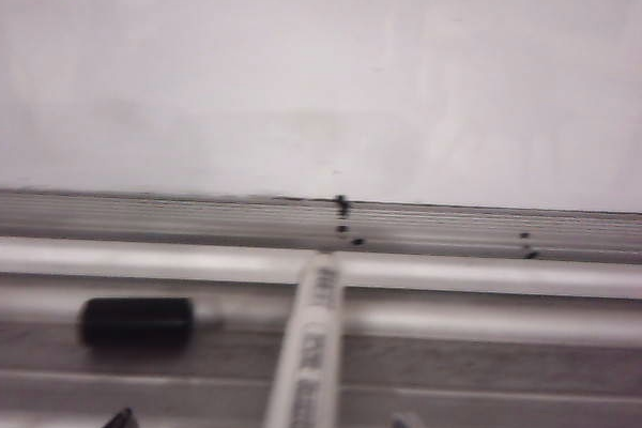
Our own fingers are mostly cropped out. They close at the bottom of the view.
Operator: Does the TCP fall short of the whiteboard at x=488, y=91 after 2 inches along its heading? Reply YES or NO.
Robot: YES
Operator: Is the whiteboard at x=488, y=91 positioned to the left or right of the gripper in this frame? Reply in plain English.
Robot: Right for the whiteboard at x=488, y=91.
Operator: In the wrist camera image, does the gripper need to move up or down to point straight at the whiteboard at x=488, y=91? Reply in plain English.
Robot: Nudge it up.
